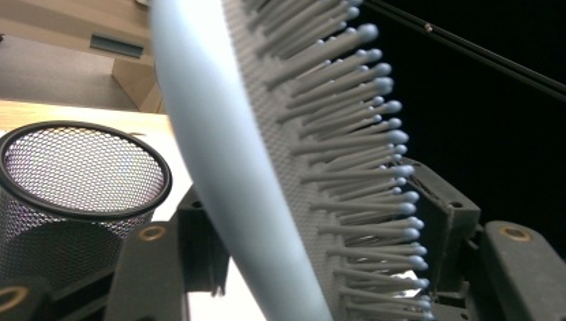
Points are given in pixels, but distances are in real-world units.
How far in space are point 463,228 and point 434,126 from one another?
3.618ft

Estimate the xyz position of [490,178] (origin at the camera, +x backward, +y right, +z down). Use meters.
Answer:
(-0.975, 0.685, 0.059)

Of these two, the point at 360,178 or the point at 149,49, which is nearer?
the point at 360,178

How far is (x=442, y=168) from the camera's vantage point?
3.474 feet

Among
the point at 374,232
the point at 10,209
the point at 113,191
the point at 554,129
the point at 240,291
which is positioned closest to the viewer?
the point at 374,232

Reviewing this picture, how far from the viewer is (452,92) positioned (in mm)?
1009

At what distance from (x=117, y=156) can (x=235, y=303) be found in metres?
0.15

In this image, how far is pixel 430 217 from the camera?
0.286 feet

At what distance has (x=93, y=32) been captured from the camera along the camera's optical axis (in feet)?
3.94

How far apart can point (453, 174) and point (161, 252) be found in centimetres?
115.8

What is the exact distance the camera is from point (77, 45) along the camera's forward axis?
3.930 ft

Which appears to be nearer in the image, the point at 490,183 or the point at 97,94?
the point at 490,183

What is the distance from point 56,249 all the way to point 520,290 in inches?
7.62

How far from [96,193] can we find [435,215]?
0.20m

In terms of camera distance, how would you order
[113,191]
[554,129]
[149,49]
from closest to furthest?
[113,191], [554,129], [149,49]

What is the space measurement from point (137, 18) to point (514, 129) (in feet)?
4.88

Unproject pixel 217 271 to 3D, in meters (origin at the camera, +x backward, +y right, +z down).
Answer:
(-0.086, -0.019, 0.032)

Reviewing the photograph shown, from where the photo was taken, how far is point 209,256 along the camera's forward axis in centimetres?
8.3

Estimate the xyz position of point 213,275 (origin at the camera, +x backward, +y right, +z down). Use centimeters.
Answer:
(-8.6, -2.0, 3.3)

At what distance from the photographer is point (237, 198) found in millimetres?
65

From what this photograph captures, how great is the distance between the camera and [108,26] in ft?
4.00

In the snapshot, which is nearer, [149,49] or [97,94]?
[149,49]

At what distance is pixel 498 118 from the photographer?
0.94m
